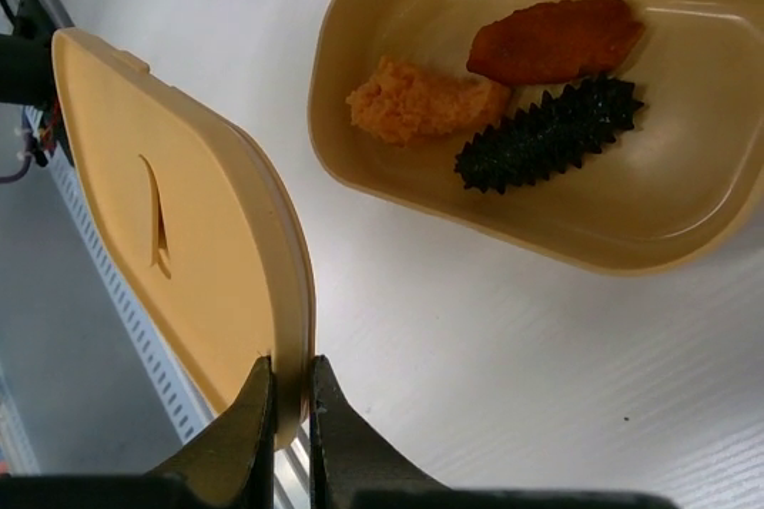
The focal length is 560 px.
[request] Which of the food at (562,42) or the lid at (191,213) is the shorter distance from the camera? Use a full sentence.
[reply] Measured from the camera, the closer of the food at (562,42) and the lid at (191,213) is the lid.
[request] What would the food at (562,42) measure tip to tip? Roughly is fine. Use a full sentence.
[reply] The physical length of the food at (562,42) comes to roughly 0.06 m.
